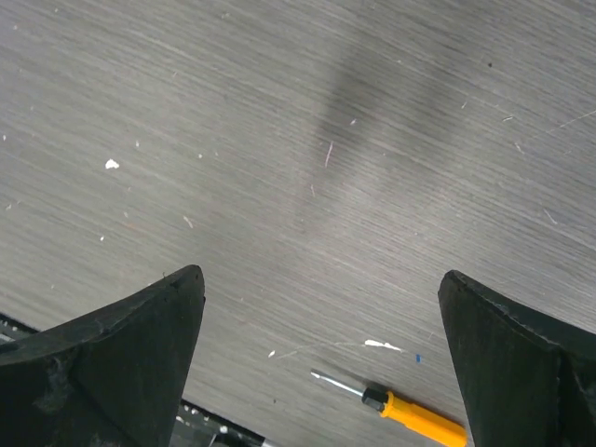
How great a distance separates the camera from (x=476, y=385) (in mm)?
108

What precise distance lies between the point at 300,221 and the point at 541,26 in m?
0.174

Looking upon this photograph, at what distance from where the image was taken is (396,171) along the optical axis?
243 mm

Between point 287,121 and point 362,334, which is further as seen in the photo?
point 362,334

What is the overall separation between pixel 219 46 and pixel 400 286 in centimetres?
19.0

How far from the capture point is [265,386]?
34.1 cm

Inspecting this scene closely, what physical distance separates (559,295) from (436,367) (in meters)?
0.101

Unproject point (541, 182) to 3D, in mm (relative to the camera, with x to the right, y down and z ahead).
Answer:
(142, -24, 224)

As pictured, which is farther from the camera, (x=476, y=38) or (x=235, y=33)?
(x=235, y=33)

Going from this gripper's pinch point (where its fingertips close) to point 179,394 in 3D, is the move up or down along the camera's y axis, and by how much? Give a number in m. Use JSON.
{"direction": "down", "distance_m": 0.034}

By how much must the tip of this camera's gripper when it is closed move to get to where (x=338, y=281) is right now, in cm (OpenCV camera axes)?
(2.1, 2.1, 13.5)

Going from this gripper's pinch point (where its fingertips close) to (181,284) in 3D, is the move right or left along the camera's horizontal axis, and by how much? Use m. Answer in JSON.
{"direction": "left", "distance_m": 0.045}

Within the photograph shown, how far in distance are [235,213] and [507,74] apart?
0.612ft

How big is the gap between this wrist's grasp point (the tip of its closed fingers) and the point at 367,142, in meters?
0.119

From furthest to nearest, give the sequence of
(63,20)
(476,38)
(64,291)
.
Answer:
(64,291) > (63,20) > (476,38)

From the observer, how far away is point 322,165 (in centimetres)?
25.3

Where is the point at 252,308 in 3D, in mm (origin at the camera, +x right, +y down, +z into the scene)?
(-34, 65, 311)

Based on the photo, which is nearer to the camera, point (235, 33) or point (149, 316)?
point (149, 316)

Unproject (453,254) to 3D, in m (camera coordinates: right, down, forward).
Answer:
(0.101, 0.020, 0.255)

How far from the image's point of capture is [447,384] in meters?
0.297

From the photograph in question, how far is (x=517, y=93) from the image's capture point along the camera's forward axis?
0.209 metres

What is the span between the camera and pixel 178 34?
0.240 metres

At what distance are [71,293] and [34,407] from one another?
1.054ft

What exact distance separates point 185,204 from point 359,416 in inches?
8.77

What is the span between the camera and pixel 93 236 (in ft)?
1.047

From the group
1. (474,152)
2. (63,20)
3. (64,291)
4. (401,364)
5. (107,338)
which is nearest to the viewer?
(107,338)

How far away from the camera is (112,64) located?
259 mm
